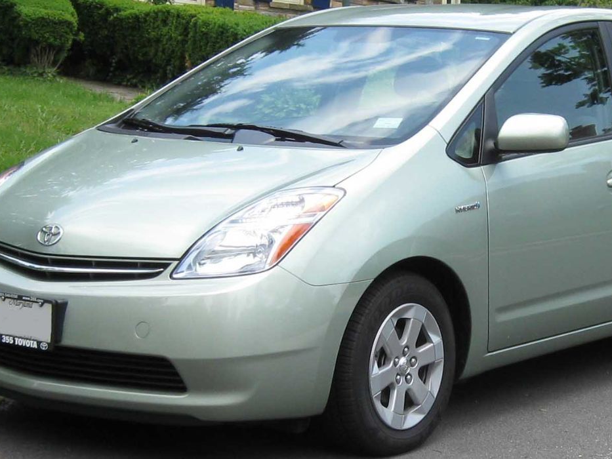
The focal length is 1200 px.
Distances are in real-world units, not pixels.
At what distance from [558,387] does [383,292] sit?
1637 millimetres

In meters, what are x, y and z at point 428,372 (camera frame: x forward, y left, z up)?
(4.43, -0.46, -0.53)

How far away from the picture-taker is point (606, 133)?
17.2ft

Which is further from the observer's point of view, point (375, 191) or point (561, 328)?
point (561, 328)

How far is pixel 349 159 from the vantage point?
4330mm

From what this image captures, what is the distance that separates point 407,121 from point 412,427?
46.3 inches

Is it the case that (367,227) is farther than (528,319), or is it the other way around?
(528,319)

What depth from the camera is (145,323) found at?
3.83m

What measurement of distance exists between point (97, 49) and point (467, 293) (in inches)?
569

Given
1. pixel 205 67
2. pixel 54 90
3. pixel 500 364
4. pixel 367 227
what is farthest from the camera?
pixel 54 90

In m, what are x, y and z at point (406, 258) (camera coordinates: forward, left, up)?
(4.20, -0.35, -0.10)

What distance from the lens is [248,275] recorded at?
152 inches

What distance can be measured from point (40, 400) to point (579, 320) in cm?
229

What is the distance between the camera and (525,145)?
4.57m

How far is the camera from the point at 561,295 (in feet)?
16.2

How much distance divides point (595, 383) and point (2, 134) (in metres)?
7.03

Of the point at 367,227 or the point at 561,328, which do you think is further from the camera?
the point at 561,328

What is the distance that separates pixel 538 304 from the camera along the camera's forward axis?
15.9ft

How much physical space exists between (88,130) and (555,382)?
2408 millimetres

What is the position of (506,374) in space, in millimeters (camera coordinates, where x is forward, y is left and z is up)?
(5666, -953, -690)

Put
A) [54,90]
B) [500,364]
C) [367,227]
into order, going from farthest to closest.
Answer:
[54,90] → [500,364] → [367,227]

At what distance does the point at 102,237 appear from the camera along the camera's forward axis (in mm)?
3996

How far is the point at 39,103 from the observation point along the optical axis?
13.1 m
